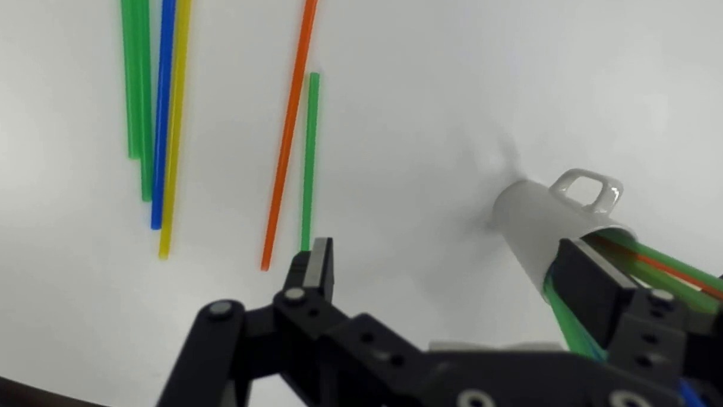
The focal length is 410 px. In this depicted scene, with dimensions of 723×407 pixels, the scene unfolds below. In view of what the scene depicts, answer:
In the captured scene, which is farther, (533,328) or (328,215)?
(533,328)

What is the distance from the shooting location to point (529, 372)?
0.080m

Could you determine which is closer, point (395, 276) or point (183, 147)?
point (183, 147)

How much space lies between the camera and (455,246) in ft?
1.416

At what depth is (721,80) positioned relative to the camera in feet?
1.320

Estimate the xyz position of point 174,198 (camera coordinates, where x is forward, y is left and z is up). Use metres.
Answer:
(0.338, 0.155, 0.004)

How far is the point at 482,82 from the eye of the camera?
0.348 m

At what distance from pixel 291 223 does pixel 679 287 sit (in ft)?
1.035

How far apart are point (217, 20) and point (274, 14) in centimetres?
4.0

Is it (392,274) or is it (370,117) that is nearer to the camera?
(370,117)

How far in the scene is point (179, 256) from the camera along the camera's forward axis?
366 mm

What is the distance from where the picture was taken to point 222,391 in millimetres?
80

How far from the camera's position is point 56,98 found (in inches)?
11.24

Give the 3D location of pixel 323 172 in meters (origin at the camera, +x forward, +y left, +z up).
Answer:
(0.356, 0.033, 0.028)

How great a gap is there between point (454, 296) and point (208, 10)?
0.372m

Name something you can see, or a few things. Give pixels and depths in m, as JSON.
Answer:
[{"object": "yellow straw", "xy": [176, 126], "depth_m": 0.310}, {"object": "green straw", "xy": [309, 162], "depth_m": 0.349}, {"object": "orange straw", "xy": [290, 120], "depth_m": 0.327}, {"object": "white mug", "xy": [537, 217], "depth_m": 0.351}]

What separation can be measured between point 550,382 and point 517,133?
338mm

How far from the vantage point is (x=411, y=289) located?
1.472 ft
